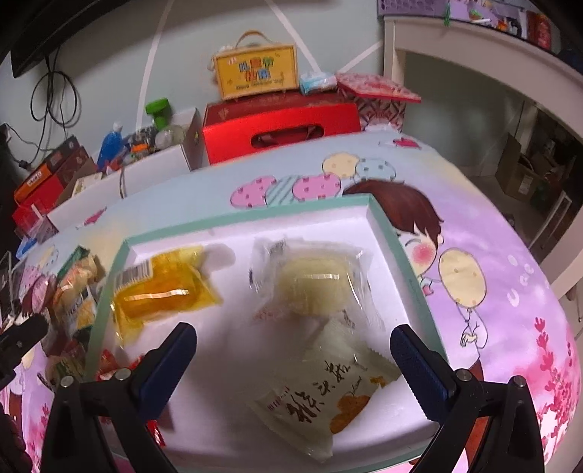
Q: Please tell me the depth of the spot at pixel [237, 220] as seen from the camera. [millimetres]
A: around 239 mm
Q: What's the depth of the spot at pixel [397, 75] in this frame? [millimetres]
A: around 532 mm
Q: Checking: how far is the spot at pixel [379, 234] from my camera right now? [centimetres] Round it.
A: around 22 cm
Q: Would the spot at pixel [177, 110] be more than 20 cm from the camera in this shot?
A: yep
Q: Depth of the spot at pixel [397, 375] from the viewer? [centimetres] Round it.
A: around 12 cm
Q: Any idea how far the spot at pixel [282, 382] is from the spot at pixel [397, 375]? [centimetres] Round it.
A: around 8 cm
